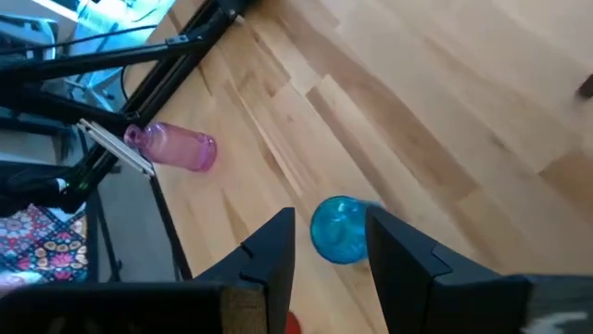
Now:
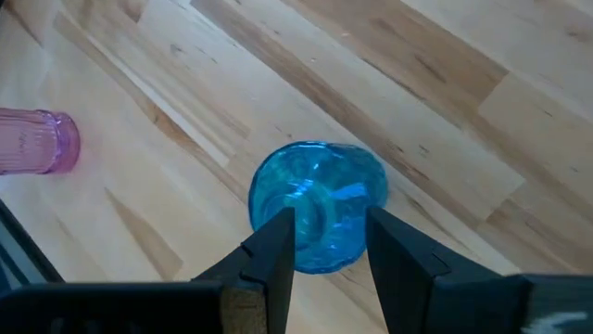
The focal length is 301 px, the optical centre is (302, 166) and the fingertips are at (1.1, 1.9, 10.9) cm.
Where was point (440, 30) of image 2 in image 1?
[448, 155]
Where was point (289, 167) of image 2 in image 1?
[336, 207]
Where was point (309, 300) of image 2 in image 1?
[324, 284]
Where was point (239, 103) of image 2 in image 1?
[319, 161]
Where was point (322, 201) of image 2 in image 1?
[347, 225]
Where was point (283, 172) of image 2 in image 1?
[333, 208]
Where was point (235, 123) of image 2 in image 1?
[313, 173]
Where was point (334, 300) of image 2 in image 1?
[340, 291]
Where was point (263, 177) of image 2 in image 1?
[322, 209]
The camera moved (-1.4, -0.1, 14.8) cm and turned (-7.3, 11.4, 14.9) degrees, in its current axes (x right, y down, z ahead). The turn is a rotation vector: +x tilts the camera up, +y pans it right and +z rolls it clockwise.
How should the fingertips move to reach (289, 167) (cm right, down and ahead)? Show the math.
Match in image 1: (336, 207)
Lens distortion: small
With the camera's turn undone = (336, 207) rotated by (7.3, -11.4, -14.9) degrees = (281, 166)
Shift in x = 281 − 289 = -8 px, too small to triangulate
Estimated depth ≈ 13.9 cm
Right of the camera = (x − centre x) × depth / focal length = (289 − 302) × 13.9 / 301 = -0.6 cm
Down from the camera = (y − centre y) × depth / focal length = (167 − 166) × 13.9 / 301 = 0.0 cm
Offset = (right, down, depth) − fingertips = (-0.6, 0.0, 13.9) − (1.1, 1.9, 10.9) = (-1.7, -1.9, 3.0) cm
Would closing now pinch that exact spot? no
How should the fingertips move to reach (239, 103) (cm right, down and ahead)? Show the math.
Match in image 1: (319, 161)
Lens distortion: small
With the camera's turn undone = (319, 161) rotated by (7.3, -11.4, -14.9) degrees = (252, 126)
Shift in y = 126 − 103 = 23 px
Pixels from centre = 126 − 166 = -40 px
Depth = (focal length × move down − pixels from centre × move ahead) / shift = (301 × (-0.1) − (-40) × 14.8) / 23 = (-30.1 − (-592)) / 23 = 561.9 / 23 = 24.4 cm
Right of the camera = (x − centre x) × depth / focal length = (239 − 302) × 24.4 / 301 = -5.1 cm
Down from the camera = (y − centre y) × depth / focal length = (103 − 166) × 24.4 / 301 = -5.1 cm
Offset = (right, down, depth) − fingertips = (-5.1, -5.1, 24.4) − (1.1, 1.9, 10.9) = (-6.2, -7.0, 13.5) cm
Would closing now pinch that exact spot? no
